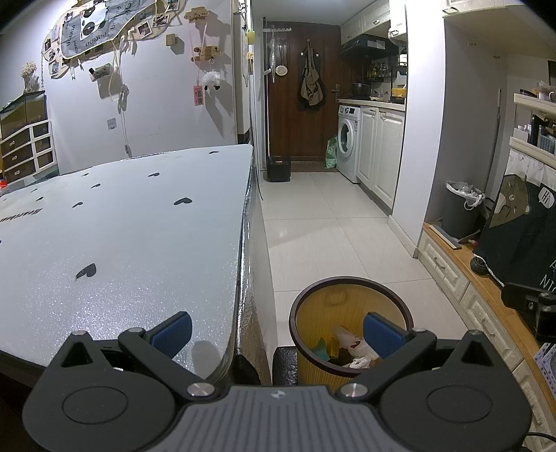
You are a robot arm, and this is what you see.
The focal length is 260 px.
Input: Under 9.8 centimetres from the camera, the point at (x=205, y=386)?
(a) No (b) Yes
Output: (b) Yes
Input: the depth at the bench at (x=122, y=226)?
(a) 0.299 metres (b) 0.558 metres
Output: (a) 0.299 metres
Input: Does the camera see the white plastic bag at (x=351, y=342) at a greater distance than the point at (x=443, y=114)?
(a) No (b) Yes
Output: (a) No
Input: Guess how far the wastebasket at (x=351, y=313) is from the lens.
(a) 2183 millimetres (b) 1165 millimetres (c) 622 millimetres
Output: (c) 622 millimetres
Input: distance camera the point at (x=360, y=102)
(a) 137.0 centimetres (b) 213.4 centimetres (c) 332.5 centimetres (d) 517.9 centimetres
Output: (b) 213.4 centimetres
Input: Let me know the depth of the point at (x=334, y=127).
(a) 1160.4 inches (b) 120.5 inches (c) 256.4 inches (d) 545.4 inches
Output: (b) 120.5 inches
